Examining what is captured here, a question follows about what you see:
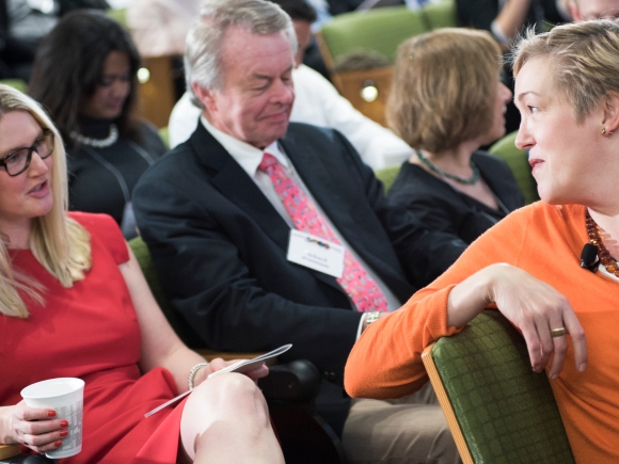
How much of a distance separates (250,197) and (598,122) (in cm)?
185

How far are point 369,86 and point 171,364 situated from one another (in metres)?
5.01

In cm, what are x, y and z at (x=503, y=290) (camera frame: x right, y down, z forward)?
(33, 10, 335)

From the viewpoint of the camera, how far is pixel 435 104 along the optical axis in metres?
6.11

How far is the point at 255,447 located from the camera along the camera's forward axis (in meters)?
3.82

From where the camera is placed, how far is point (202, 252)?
4984mm

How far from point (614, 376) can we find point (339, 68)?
6.42 m

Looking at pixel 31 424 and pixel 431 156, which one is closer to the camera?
pixel 31 424

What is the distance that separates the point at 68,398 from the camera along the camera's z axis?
3562 millimetres

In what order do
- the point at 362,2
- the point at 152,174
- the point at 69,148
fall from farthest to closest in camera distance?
1. the point at 362,2
2. the point at 69,148
3. the point at 152,174

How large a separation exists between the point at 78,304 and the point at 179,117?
306 cm

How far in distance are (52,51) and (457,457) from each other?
368 cm

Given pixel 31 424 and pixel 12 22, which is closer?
pixel 31 424

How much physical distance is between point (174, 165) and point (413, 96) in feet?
4.04

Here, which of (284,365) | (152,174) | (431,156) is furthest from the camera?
(431,156)

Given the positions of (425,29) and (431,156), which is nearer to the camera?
(431,156)

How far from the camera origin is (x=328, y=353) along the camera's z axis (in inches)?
192

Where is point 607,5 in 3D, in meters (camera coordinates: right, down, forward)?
(1.02, -0.77, 6.74)

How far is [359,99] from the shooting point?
9727 millimetres

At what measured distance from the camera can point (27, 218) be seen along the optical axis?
15.3 ft

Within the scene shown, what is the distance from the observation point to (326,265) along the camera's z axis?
5.32m

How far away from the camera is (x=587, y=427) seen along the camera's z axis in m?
3.59

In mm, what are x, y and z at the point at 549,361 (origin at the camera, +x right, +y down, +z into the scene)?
(440, 237, 3617)
